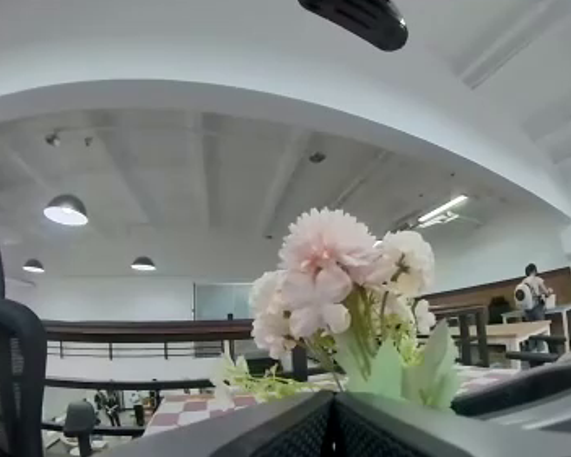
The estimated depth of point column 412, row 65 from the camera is 188.9 centimeters.
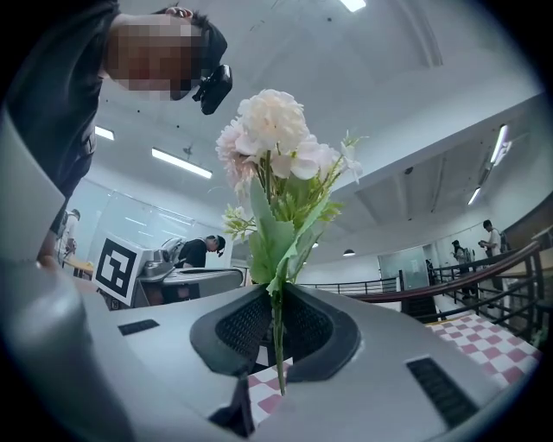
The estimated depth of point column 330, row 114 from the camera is 187.0 centimeters.
